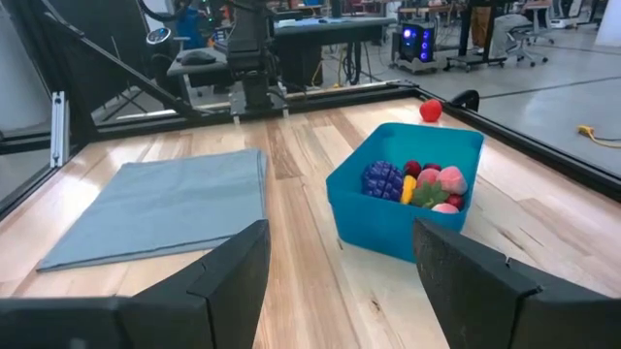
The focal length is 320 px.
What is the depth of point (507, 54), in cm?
432.6
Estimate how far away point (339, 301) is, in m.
0.260
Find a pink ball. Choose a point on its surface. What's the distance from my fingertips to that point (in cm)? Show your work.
Where the fingertips would meet: at (341, 229), depth ≈ 10.9 cm
Pink ball: at (451, 178), depth ≈ 33.9 cm
Forward = object depth - fingertip depth = 33.9 - 10.9 = 23.0 cm
Right of the fingertips ≈ 14.1 cm
Down from the fingertips ≈ -1.5 cm
Distance = √(forward² + right² + down²) = √(23.0² + 14.1² + (-1.5)²) = 27.0 cm
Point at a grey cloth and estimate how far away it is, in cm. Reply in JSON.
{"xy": [173, 205], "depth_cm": 40.3}
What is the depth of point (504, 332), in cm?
6.3
